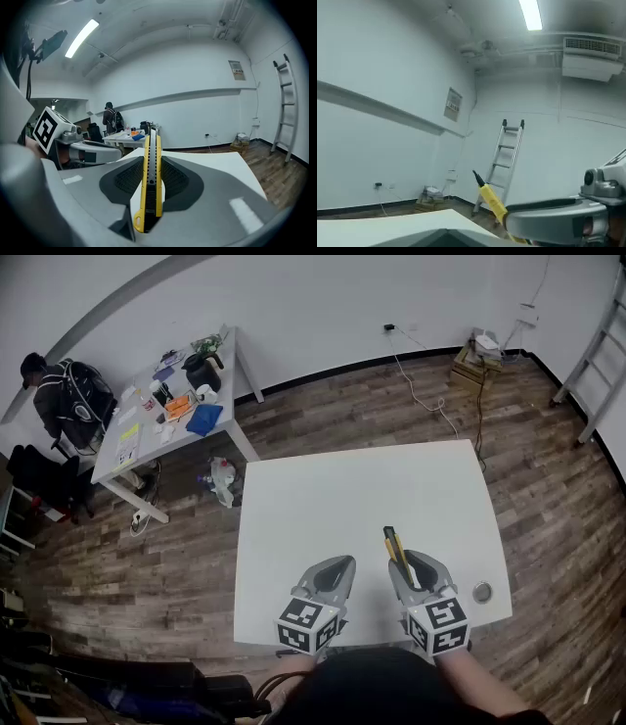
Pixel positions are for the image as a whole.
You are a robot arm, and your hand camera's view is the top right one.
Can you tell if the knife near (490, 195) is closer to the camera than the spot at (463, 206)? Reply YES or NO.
YES

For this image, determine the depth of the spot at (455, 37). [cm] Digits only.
250

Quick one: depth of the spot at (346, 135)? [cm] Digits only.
120

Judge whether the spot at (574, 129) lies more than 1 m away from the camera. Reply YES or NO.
YES

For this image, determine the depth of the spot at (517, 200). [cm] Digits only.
216

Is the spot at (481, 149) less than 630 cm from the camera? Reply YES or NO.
YES

